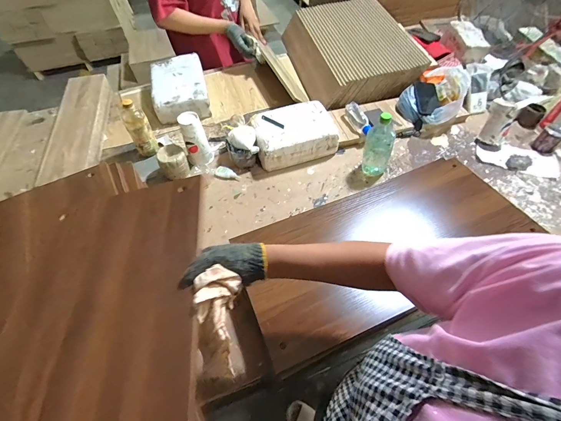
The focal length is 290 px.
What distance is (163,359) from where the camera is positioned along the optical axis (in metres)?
0.382

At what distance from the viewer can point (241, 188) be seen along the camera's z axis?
3.014 feet

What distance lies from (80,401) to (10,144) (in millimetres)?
1070

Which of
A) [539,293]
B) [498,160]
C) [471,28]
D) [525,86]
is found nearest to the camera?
[539,293]

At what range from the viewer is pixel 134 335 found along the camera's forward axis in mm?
402

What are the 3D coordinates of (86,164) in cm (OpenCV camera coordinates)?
(-60.9, -14.5, 90.3)

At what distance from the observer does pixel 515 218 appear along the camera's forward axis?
2.370 feet

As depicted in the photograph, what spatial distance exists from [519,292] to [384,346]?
16.2cm

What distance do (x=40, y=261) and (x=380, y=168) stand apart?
0.903 metres

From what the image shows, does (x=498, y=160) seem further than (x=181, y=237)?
Yes

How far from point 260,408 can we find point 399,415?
47.40 inches

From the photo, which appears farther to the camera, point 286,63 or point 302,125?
point 286,63

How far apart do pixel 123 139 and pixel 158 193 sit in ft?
2.160

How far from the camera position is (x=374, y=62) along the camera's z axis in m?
1.209

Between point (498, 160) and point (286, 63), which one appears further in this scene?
point (286, 63)

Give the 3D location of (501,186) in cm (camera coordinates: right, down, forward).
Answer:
(68.9, -7.6, 89.6)

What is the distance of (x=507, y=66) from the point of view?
1.231 metres

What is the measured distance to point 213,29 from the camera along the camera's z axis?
1.202m

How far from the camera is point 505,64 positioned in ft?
4.082

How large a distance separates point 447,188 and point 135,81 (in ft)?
7.835

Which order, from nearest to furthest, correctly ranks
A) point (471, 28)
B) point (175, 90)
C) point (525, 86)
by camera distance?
point (175, 90), point (525, 86), point (471, 28)

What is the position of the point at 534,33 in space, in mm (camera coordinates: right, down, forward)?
(1208, -841, 1366)

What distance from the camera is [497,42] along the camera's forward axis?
1642 millimetres
